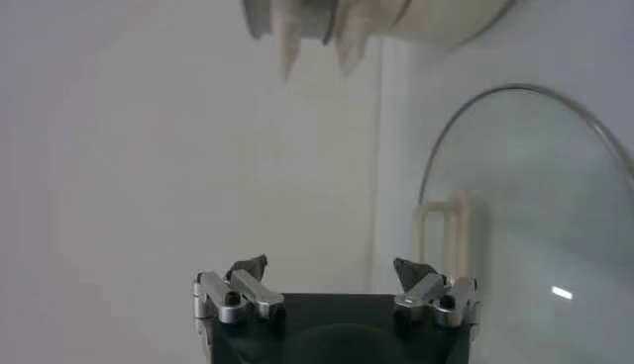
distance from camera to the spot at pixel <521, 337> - 10.1 in.
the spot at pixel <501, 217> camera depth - 11.1 in.
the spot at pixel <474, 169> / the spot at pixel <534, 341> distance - 6.1 in.
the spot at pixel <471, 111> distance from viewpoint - 12.8 in.
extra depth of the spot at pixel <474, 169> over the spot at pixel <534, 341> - 3.1 in.
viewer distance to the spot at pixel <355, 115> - 25.2 in.
